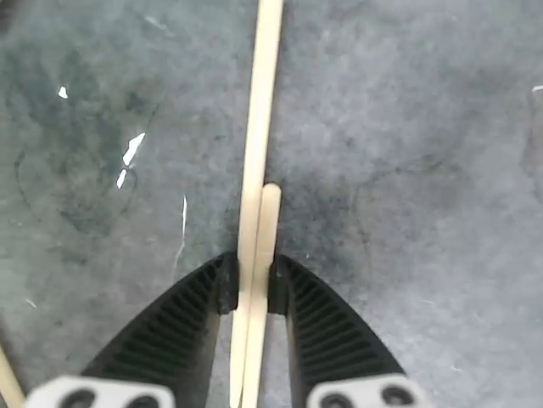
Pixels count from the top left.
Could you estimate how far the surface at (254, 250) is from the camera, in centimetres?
About 11.2cm.

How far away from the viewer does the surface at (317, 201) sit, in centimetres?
About 10.8cm.

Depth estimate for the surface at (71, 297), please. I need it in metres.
About 0.120m.

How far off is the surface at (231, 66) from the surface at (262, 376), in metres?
About 0.101m.

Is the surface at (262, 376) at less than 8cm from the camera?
No.

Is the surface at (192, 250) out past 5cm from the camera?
Yes.

